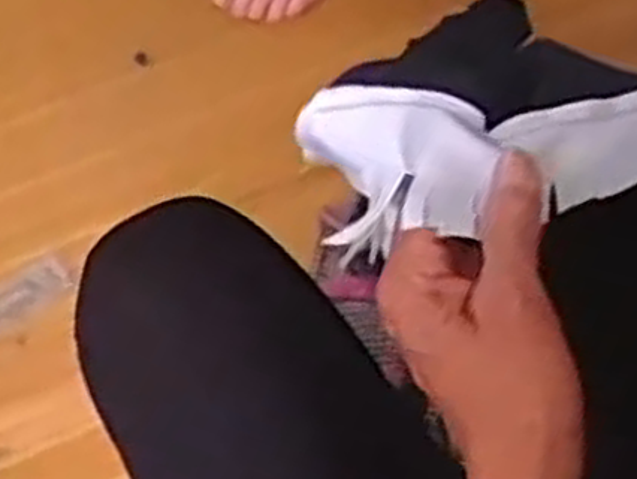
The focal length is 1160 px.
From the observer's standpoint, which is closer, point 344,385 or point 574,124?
point 574,124

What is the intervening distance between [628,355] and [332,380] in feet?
0.85

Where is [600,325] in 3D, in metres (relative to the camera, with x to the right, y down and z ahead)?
(0.180, 0.055, 0.735)

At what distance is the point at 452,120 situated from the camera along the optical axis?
450 millimetres

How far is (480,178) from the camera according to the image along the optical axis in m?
0.44

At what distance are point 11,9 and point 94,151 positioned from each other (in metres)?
0.18

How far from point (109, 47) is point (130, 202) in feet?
0.49

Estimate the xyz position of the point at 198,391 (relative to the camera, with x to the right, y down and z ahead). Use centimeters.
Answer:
(-5.9, 7.4, 57.1)

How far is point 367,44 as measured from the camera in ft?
3.51

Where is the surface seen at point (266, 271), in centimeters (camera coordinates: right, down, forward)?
(-2.5, 1.6, 56.9)

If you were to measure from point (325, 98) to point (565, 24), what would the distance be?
0.62 meters

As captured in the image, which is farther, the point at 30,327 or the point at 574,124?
the point at 30,327

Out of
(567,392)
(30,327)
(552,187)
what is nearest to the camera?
(567,392)

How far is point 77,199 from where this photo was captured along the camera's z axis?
3.161 feet

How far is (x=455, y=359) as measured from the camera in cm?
40.9

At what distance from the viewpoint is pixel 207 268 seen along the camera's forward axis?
0.56m

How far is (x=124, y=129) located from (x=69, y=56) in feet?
0.35

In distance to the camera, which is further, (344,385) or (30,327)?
(30,327)

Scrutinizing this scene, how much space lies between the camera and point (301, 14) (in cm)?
104.6

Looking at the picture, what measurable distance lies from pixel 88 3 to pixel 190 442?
58.5 cm

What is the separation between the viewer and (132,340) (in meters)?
0.56

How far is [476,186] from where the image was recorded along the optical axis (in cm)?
43.7

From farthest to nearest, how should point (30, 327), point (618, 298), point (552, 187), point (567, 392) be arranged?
point (30, 327) > point (618, 298) > point (552, 187) > point (567, 392)
